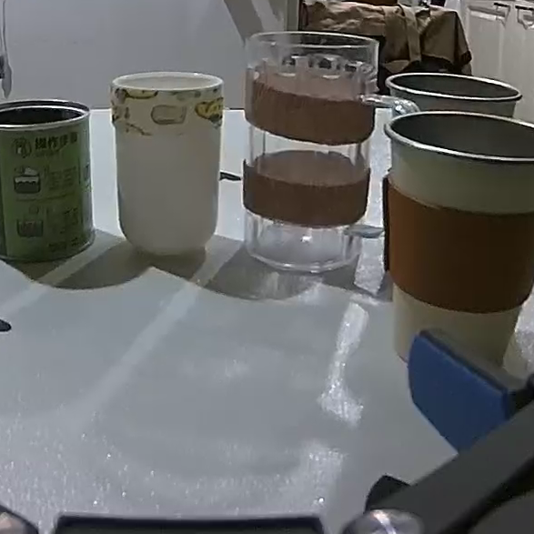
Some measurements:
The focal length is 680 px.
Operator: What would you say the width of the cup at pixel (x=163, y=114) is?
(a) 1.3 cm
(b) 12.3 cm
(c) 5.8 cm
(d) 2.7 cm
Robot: c
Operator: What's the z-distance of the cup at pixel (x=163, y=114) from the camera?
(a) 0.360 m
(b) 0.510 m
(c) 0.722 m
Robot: a
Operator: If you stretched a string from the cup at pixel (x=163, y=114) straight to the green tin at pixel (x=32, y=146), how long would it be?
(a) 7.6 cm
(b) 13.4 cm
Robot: a
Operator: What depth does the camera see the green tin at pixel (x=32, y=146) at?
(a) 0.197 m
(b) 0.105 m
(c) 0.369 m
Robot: c
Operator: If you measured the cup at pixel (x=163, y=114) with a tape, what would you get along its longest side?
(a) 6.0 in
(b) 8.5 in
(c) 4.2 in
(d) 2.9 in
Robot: c
